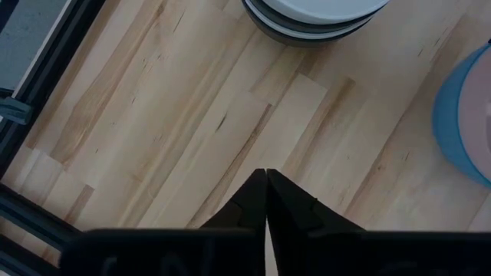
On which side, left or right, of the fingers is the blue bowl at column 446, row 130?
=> right
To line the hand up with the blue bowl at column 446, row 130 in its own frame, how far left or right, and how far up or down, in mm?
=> 194 right, then 21 down
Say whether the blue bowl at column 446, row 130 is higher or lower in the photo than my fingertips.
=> higher
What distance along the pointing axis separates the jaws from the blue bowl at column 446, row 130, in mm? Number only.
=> 146
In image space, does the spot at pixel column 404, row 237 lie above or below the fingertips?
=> below
